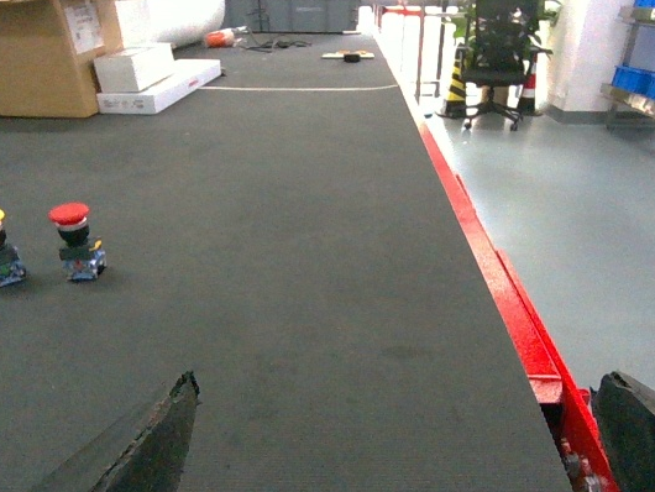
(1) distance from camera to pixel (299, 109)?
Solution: 1.265 meters
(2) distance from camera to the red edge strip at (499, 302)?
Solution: 0.508 meters
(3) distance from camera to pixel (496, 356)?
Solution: 0.428 meters
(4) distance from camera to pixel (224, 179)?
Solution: 0.834 meters
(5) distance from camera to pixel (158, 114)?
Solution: 1.215 meters
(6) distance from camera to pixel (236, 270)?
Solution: 0.568 meters
